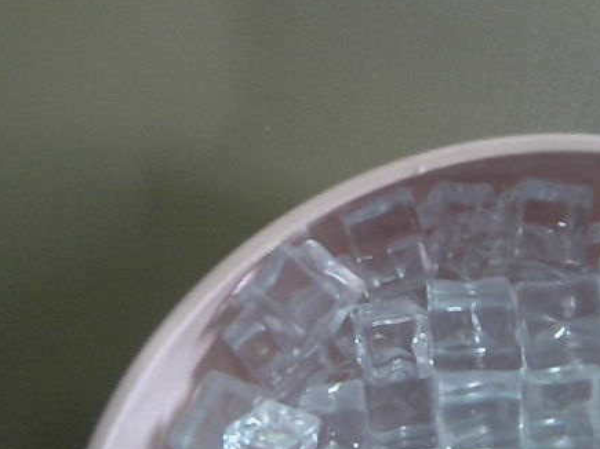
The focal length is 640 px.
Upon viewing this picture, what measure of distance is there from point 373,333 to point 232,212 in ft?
0.239

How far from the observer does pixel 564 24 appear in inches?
8.45

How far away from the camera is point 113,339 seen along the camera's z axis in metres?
0.229

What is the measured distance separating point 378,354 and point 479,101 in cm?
9.9

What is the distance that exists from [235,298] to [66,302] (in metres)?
0.085

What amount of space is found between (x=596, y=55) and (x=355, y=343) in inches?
5.34

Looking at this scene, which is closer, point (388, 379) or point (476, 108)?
point (388, 379)

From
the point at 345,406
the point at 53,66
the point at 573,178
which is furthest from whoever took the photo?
the point at 53,66

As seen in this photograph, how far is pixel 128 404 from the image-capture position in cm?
12.8

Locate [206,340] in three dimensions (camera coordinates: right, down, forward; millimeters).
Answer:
(-25, 32, 179)

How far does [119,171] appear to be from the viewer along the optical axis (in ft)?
0.720

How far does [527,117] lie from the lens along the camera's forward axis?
0.220 m

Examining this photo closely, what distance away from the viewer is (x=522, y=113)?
220 mm

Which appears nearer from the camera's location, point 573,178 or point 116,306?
point 573,178

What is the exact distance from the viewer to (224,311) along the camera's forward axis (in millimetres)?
173

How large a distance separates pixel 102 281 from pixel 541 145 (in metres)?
0.159

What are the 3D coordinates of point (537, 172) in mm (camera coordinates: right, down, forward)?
(61, -13, 158)

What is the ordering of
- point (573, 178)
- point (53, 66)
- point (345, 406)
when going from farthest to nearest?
point (53, 66) → point (345, 406) → point (573, 178)

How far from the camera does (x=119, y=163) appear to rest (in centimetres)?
21.9

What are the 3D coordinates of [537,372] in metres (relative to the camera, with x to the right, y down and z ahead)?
(0.064, 0.040, 0.170)

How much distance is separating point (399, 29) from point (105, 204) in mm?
116

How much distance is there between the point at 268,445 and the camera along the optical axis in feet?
0.549

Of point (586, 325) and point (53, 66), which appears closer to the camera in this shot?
point (586, 325)
